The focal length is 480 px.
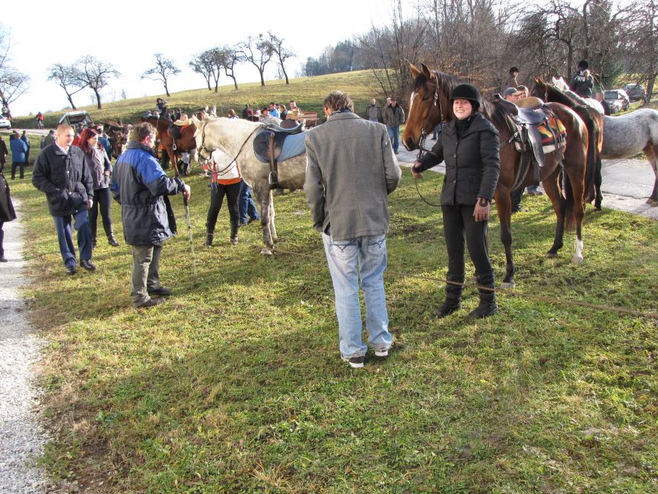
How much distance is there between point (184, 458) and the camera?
304 centimetres

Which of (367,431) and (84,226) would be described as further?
(84,226)

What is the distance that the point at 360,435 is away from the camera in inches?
123

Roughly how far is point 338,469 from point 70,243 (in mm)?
6034

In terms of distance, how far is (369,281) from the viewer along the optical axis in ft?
12.7

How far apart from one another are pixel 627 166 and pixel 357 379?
10995 mm

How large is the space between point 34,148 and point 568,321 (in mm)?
33633

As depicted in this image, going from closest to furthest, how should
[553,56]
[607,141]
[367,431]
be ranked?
[367,431] < [607,141] < [553,56]

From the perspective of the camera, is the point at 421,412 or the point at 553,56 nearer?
the point at 421,412

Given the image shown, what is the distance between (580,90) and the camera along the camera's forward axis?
9893mm

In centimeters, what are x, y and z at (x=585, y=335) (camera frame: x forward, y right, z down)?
(410, 224, 77)

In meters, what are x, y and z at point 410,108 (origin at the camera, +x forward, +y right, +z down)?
(4.80, 0.82, -1.39)

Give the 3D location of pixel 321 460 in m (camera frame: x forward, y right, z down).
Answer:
(2.92, -0.05, 1.31)

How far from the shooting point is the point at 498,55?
77.6 feet

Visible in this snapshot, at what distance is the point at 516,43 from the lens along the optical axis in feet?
68.3

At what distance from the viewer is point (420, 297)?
520 centimetres

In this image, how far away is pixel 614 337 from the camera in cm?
402

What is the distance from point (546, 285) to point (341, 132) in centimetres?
312

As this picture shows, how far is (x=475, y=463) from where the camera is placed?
9.08ft

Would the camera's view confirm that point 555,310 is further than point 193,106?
No

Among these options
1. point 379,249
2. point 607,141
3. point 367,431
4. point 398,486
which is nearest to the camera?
point 398,486

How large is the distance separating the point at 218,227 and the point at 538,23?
17.7m

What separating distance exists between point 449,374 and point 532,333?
106cm
